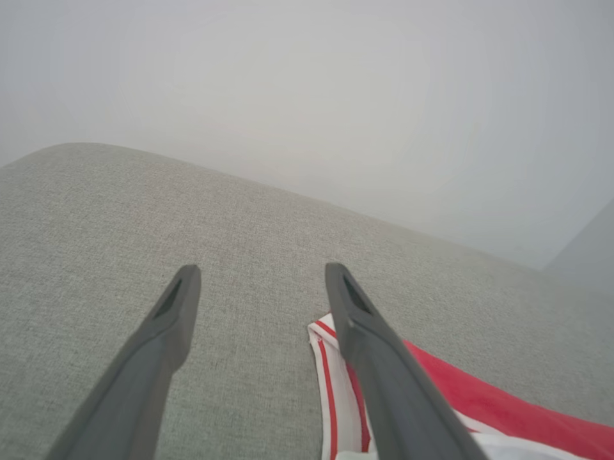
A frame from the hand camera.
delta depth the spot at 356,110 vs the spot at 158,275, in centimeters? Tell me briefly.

28.2 cm farther.

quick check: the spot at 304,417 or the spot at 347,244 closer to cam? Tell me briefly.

The spot at 304,417 is nearer the lens.

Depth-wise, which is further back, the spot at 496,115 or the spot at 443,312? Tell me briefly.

The spot at 496,115, by depth.

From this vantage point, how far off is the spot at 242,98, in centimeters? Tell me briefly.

47.5 cm from the camera.

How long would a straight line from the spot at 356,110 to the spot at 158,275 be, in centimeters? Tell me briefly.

Close to 39.9 cm.

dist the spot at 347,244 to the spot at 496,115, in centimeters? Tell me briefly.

It comes to 36.3 cm.

